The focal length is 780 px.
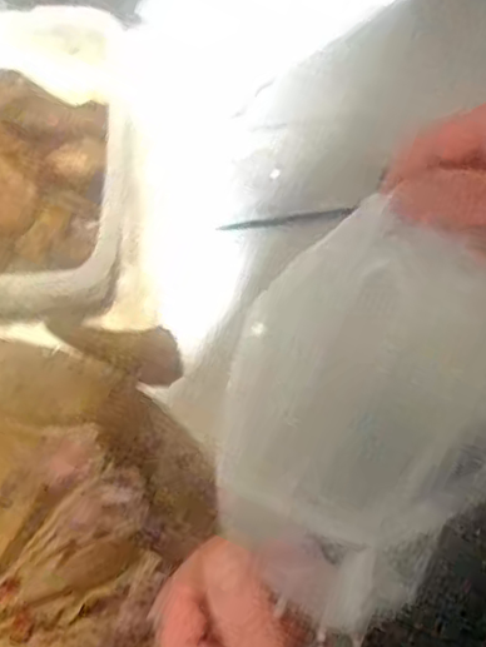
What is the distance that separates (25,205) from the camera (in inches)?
23.86

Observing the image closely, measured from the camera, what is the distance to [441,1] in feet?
2.476

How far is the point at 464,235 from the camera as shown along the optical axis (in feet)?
1.176

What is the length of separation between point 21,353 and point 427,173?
0.343m

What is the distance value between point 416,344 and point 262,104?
1.255 feet

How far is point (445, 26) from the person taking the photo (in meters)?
0.764

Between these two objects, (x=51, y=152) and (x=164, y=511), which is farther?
(x=51, y=152)

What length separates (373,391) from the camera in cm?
41.3

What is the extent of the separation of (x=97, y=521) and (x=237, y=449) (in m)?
0.172

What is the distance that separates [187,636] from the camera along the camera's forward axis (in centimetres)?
36.8

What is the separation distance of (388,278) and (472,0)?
1.604ft

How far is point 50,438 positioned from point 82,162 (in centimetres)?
24.8

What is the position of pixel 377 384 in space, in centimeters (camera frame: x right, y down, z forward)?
(6.9, 3.0, 41.3)

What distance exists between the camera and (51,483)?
539 mm

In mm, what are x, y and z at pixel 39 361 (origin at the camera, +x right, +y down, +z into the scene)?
(-148, 26, 568)

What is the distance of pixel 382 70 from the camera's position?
75.1 cm

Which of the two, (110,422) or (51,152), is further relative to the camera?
(51,152)

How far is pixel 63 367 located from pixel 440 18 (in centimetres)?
50.8

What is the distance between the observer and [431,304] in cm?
41.1

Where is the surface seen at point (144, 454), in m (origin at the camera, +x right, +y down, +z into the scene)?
(-0.068, 0.088, 0.544)
